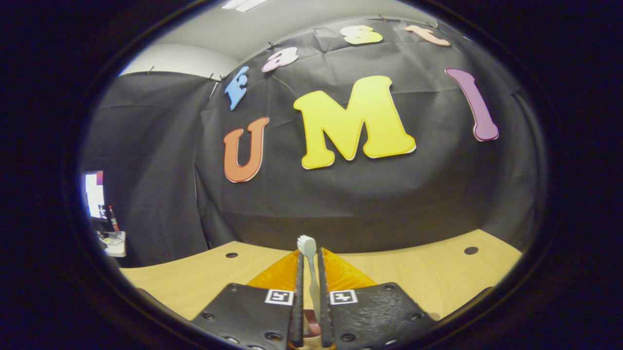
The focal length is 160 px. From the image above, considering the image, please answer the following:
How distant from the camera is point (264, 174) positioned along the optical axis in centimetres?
60.8

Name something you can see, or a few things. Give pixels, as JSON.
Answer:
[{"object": "toothbrush", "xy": [309, 262]}, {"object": "desktop", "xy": [428, 272]}, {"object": "small table", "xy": [115, 244]}]

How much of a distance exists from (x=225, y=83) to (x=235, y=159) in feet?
2.670

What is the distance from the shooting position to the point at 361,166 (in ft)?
1.454

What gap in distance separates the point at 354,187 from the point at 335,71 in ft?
1.679

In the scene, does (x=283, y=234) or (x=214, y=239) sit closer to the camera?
(x=283, y=234)

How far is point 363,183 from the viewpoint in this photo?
44.0cm

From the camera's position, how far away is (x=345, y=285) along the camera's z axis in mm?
74

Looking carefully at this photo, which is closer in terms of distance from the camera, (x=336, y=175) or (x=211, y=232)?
(x=336, y=175)

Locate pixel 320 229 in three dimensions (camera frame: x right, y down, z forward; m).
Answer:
(0.022, 0.191, 0.500)

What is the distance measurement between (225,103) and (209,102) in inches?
11.58

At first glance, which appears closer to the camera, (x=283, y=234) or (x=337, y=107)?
(x=337, y=107)

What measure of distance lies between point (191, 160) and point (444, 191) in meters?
1.299

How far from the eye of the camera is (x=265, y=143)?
0.620 metres

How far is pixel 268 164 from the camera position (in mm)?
604

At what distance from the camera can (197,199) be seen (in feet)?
2.669

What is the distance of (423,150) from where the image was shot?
349mm

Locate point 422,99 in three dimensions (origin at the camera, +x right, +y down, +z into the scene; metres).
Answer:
(0.329, -0.273, 0.328)
